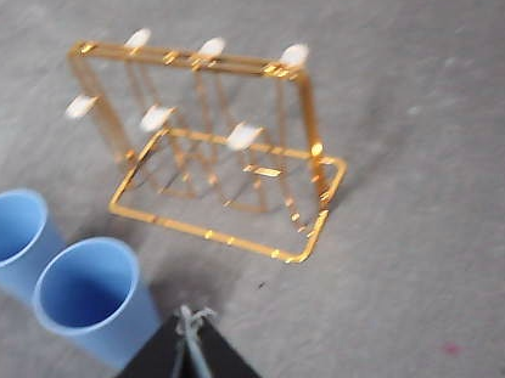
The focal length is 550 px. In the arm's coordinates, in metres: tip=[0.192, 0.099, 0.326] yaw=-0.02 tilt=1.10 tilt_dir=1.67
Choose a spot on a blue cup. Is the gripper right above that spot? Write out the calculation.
Blue cup: at (91, 295)
Where the gripper would land: below the picture
Gap right in the picture ≈ -0.149 m
Gap up in the picture ≈ 0.205 m
Picture right, in the arm's axes = (cos(yaw), sin(yaw)) = (cos(-0.02), sin(-0.02)) = (1.000, -0.020)
Picture up, in the arm's axes = (-sin(yaw), cos(yaw)) = (0.020, 1.000)
Move = gap right * picture right + gap up * picture up = -0.149 * (1.000, -0.020) + 0.205 * (0.020, 1.000) = (-0.145, 0.208) m
New position = tip + move = (0.192, 0.099) + (-0.145, 0.208) = (0.047, 0.307) m
Length of the move = sqrt((-0.145)^2 + 0.208^2) = 0.254 m
Lined up (within 0.02 m)? 0.254 >= 0.02, so no
